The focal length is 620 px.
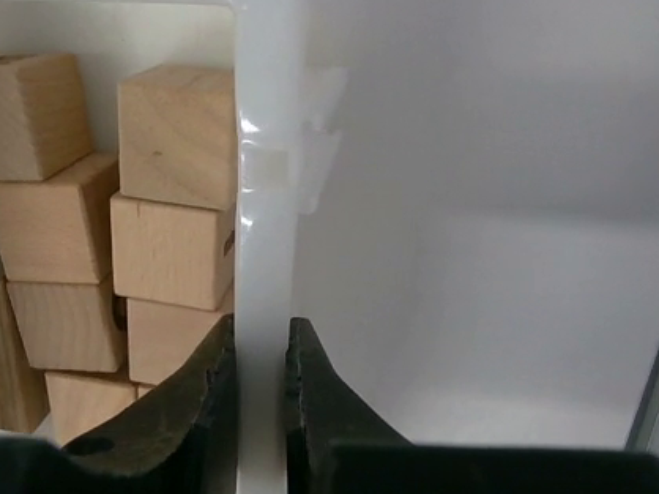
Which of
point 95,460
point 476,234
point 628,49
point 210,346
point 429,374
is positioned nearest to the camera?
point 95,460

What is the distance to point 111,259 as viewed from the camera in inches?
7.13

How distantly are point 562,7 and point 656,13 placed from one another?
2.3 centimetres

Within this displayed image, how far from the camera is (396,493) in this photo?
0.03m

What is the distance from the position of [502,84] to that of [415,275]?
61mm

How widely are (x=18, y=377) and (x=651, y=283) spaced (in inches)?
7.86

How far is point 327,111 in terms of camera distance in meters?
0.18

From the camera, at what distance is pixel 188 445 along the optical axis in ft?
0.25

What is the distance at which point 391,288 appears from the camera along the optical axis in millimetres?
197

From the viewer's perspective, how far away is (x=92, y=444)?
7.2 centimetres

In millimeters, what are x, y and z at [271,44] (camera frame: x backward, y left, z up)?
(-108, 10, 35)

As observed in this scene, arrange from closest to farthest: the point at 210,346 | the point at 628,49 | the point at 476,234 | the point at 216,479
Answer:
the point at 216,479 < the point at 210,346 < the point at 628,49 < the point at 476,234

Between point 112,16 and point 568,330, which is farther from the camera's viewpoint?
point 568,330

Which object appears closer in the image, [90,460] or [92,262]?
[90,460]

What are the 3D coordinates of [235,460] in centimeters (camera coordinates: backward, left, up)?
(-12.4, 1.9, -4.3)

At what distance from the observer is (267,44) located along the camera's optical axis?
0.11m

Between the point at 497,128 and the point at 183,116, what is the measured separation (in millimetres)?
85

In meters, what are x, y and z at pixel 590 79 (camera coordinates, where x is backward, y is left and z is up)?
(-0.166, -0.068, 0.044)

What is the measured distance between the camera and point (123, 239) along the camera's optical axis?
171 mm

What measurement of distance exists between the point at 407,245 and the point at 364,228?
14mm

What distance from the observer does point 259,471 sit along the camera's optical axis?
13.3cm

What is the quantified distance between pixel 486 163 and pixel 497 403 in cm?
8.4

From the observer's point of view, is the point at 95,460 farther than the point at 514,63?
No
